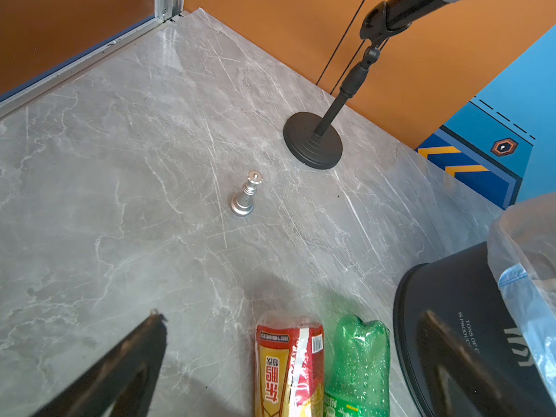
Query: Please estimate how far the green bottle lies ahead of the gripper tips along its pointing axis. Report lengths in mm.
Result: 75 millimeters
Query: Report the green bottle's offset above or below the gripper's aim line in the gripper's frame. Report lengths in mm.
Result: Down: 179 millimeters
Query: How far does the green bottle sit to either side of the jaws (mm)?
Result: Right: 62 millimeters
